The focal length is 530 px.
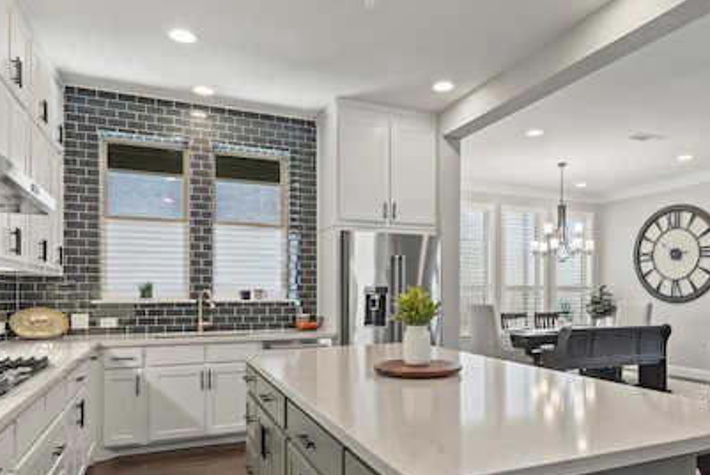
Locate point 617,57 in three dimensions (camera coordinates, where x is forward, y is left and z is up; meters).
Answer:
(3.32, -1.64, 1.11)

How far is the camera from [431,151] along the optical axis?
5.12 meters

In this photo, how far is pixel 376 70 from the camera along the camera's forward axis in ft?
13.8

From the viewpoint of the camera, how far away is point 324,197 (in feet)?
16.5

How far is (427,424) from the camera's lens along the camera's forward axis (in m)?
1.37

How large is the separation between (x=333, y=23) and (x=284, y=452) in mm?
2649

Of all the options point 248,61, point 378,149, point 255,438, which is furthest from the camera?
point 378,149

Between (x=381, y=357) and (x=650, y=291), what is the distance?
694 cm

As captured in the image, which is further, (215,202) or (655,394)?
(215,202)

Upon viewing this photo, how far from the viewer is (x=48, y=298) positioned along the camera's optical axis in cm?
446

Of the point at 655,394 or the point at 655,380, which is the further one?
the point at 655,380

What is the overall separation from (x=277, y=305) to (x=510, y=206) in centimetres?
478

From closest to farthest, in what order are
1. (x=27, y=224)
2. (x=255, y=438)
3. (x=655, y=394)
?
(x=655, y=394) < (x=255, y=438) < (x=27, y=224)

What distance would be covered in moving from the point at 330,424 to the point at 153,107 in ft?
13.7

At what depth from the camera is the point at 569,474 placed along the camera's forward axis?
3.43 feet

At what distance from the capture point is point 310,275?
17.1 ft

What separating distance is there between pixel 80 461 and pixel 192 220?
2197 millimetres

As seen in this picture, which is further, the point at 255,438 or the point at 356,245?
the point at 356,245

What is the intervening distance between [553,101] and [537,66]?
118cm

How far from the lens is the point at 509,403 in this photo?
5.27 ft

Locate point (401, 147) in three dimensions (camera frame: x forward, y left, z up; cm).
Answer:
(502, -44, 81)

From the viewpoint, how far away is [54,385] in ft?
8.27

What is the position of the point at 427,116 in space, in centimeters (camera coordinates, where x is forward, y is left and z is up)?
(514, -70, 113)
